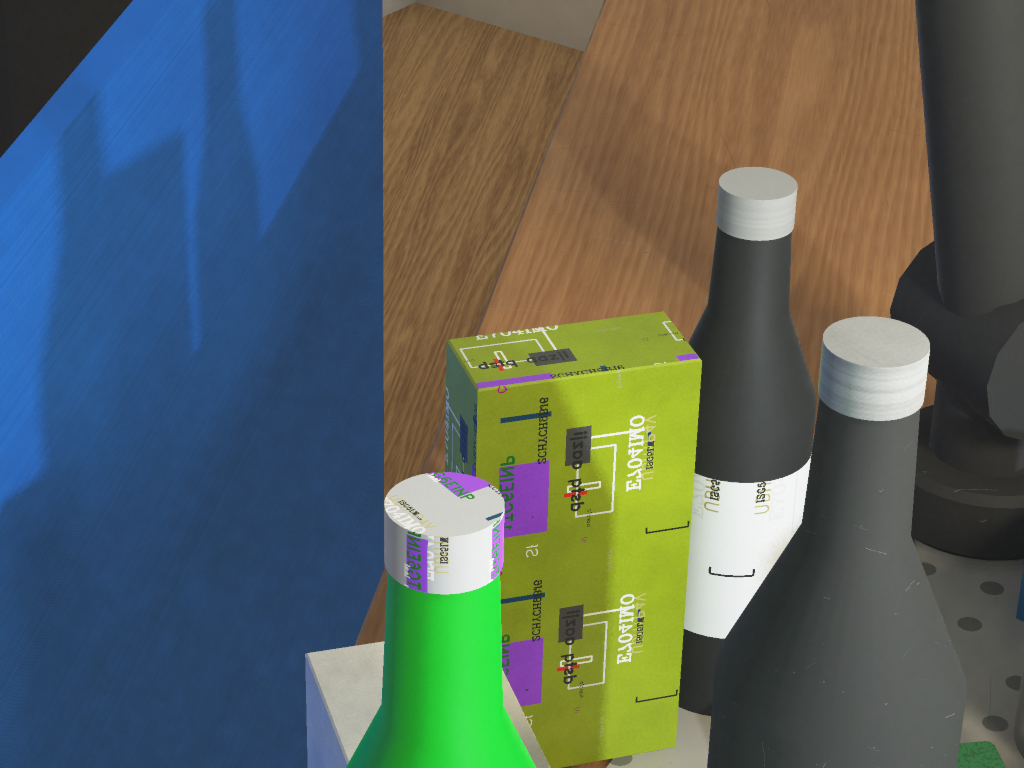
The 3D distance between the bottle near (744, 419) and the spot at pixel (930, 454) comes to 21.7 cm.
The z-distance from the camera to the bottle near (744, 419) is 97.8 cm.
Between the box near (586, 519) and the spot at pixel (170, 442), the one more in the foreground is the box near (586, 519).
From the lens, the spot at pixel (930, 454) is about 116.7 cm away.
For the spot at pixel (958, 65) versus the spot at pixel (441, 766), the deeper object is the spot at pixel (958, 65).
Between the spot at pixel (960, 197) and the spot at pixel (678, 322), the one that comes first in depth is the spot at pixel (960, 197).
